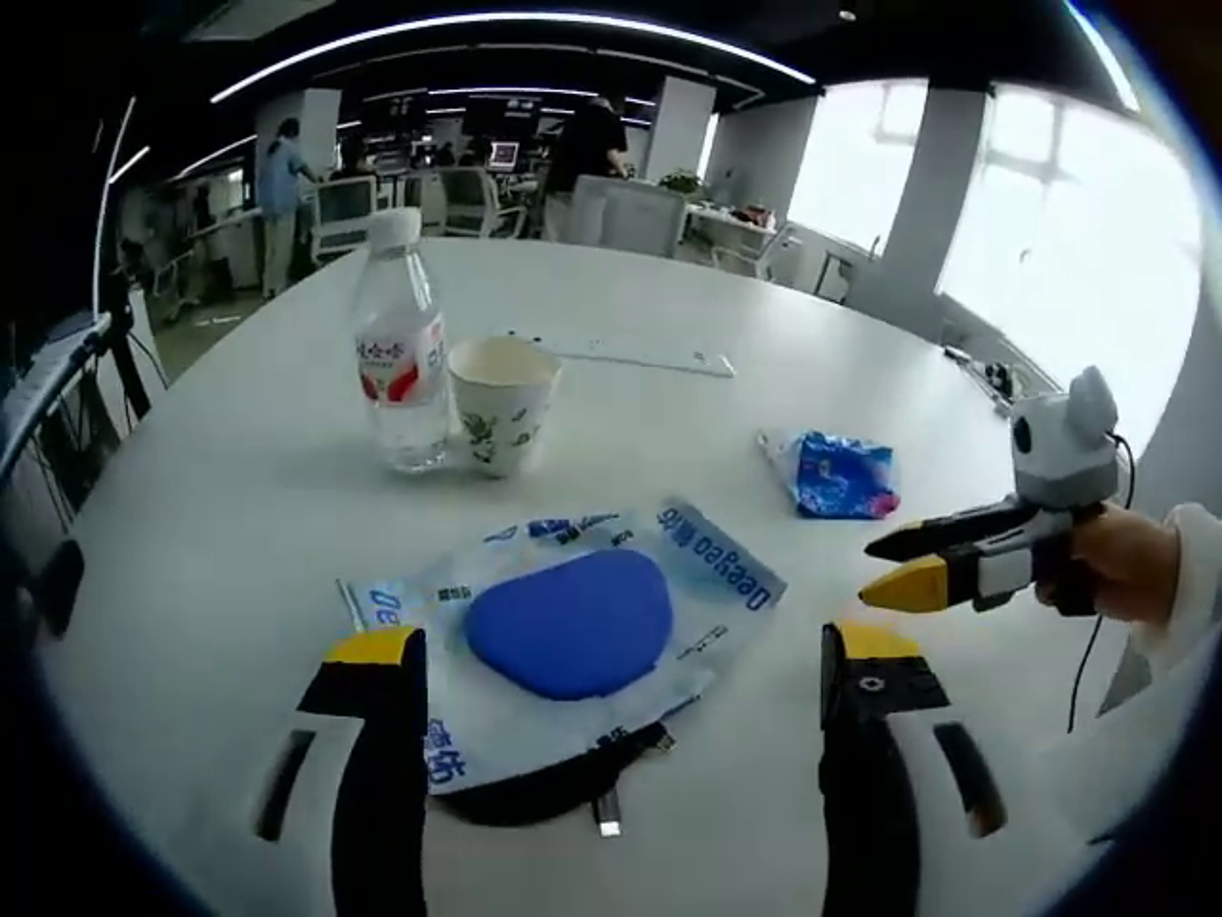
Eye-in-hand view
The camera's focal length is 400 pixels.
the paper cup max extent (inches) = 3.6
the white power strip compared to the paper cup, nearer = paper cup
